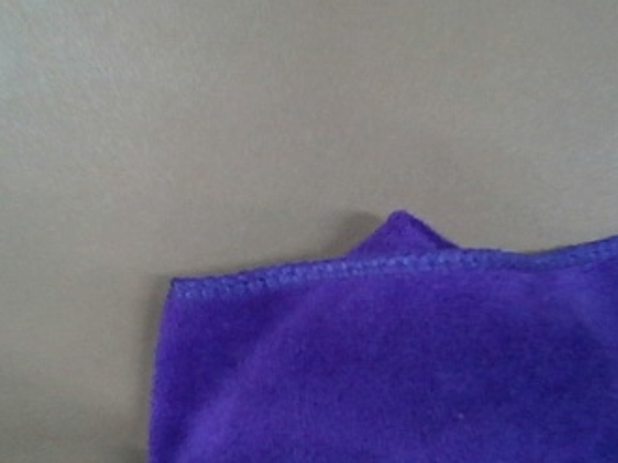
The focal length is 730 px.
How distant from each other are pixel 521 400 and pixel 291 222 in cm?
7.7

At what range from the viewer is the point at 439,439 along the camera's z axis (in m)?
0.184

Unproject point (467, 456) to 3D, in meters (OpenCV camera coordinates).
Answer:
(0.040, 0.057, 0.184)

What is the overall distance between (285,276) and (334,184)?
1.21 inches

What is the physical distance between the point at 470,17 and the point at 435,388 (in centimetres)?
10.1

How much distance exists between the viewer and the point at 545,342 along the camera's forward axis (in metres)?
0.188

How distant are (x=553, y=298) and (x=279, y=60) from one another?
0.097 metres

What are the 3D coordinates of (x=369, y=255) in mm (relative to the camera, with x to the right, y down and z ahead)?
(16, 6, 189)

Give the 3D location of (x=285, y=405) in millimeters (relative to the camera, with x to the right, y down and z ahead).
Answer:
(-6, 45, 185)

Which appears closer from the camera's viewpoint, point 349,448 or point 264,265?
point 349,448

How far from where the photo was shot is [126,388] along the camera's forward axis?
20.3 centimetres

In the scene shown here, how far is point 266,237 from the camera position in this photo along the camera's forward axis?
0.202 m

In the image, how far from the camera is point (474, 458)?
0.184 meters

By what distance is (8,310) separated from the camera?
0.199 m

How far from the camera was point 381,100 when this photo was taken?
0.202m

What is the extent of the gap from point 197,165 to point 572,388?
0.116m

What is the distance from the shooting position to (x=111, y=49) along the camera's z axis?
0.197 meters

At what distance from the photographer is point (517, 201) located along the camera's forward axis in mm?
206

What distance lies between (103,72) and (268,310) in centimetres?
7.9
